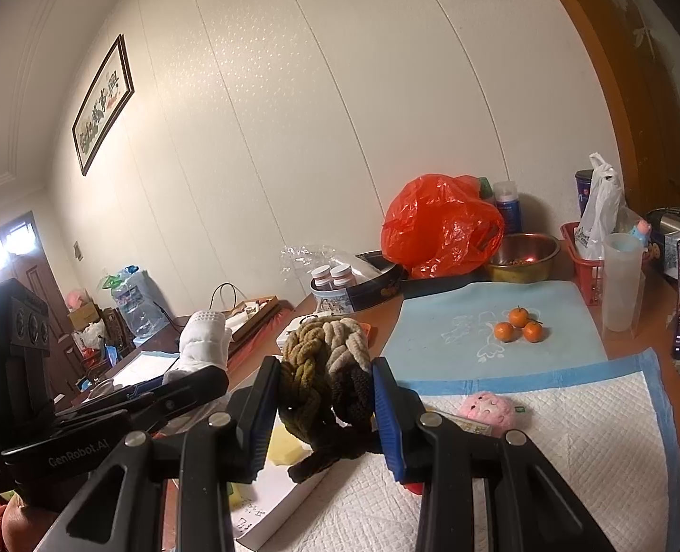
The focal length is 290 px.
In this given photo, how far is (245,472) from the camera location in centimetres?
6.1

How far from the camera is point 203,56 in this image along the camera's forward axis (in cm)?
82.1

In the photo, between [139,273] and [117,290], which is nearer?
[117,290]

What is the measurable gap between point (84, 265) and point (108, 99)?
6.559ft

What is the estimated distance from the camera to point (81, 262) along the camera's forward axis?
7.339 feet

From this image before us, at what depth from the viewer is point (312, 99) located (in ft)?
2.558

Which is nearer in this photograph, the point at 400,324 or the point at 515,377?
the point at 515,377

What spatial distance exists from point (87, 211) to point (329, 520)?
2694 millimetres

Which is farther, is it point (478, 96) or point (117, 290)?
point (117, 290)

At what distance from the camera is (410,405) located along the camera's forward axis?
8.5cm

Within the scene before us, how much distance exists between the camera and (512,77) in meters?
0.534

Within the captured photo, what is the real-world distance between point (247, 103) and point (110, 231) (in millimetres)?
1570

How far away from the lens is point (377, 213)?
2.845 feet

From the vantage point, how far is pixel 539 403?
0.282 m

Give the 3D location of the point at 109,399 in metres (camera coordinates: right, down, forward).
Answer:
(-0.156, 0.083, 0.139)

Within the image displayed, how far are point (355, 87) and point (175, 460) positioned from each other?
89.4cm

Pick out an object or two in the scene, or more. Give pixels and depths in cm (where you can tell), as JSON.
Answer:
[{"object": "braided rope knot", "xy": [327, 371]}, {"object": "pink plush", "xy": [488, 409], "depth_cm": 27.2}]

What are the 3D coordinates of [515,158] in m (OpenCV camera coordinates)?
(0.472, -0.316, 0.633)
